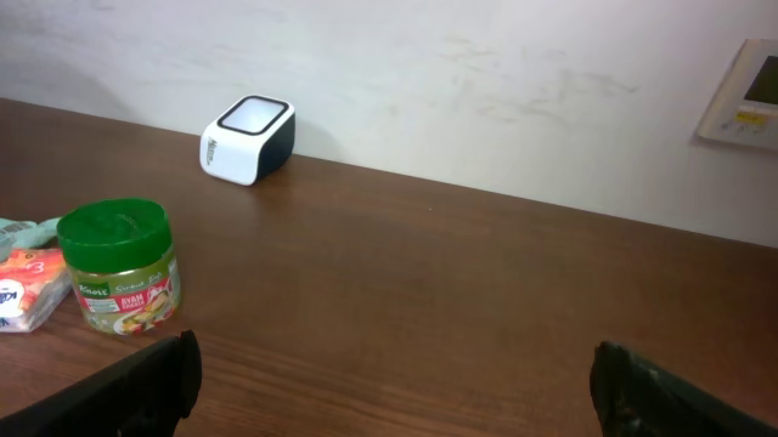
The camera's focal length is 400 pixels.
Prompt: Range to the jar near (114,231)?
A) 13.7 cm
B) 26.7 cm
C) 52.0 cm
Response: B

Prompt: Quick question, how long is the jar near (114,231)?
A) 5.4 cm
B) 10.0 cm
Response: B

